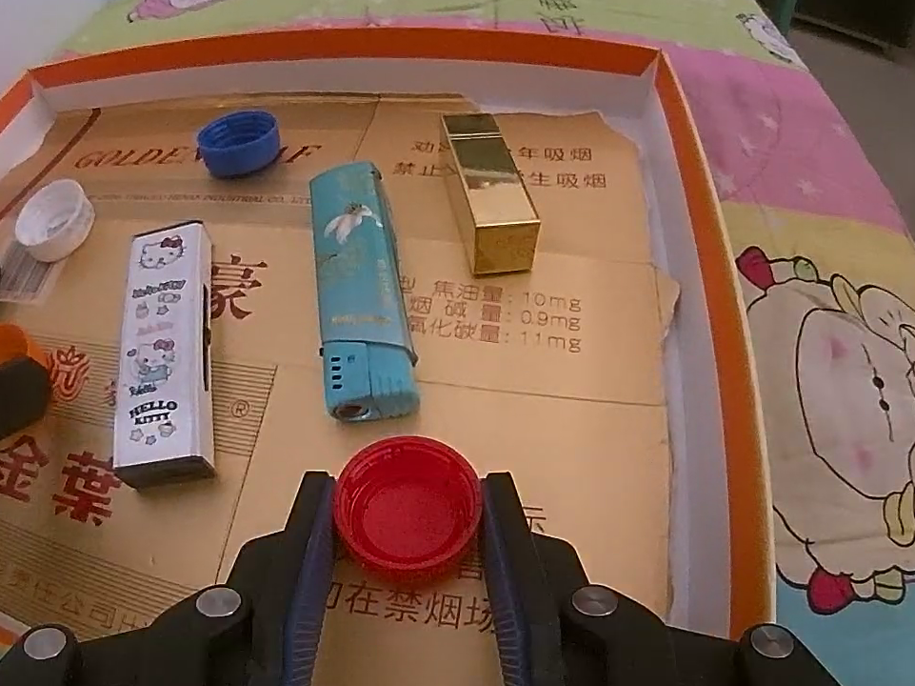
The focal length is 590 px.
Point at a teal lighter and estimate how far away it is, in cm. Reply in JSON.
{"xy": [367, 344], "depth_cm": 14.1}
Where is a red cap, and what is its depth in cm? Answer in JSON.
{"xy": [409, 499], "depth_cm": 12.5}
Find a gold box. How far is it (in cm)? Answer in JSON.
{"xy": [494, 211], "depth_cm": 15.6}
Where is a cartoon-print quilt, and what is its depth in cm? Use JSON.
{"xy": [869, 619], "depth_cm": 10.2}
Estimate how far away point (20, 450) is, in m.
0.143
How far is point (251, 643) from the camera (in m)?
0.074
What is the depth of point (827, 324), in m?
0.154
